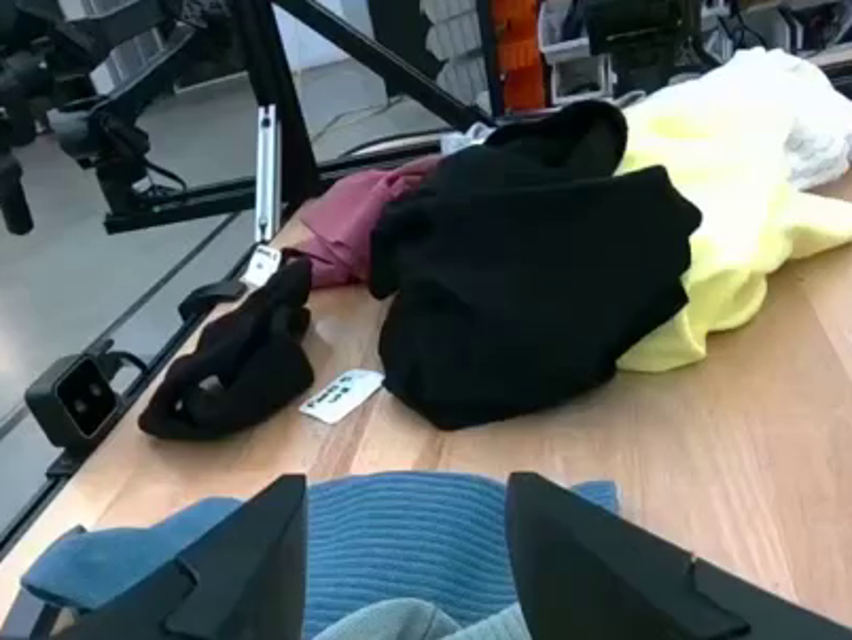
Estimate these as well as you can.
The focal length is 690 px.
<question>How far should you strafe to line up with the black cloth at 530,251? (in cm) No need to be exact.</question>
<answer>Should be 9 centimeters to the right.</answer>
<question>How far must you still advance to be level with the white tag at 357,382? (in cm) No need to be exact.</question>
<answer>About 31 centimeters.</answer>
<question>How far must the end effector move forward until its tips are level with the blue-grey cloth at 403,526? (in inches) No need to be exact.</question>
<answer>Roughly 6 inches.</answer>
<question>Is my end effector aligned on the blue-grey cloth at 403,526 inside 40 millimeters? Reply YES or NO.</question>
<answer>NO</answer>
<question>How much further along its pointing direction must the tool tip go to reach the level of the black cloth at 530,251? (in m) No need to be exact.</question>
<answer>Approximately 0.25 meters.</answer>
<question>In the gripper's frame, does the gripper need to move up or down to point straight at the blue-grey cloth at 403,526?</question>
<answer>Move the gripper down.</answer>
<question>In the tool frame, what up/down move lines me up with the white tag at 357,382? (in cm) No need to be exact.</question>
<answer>The gripper should go 9 centimeters down.</answer>
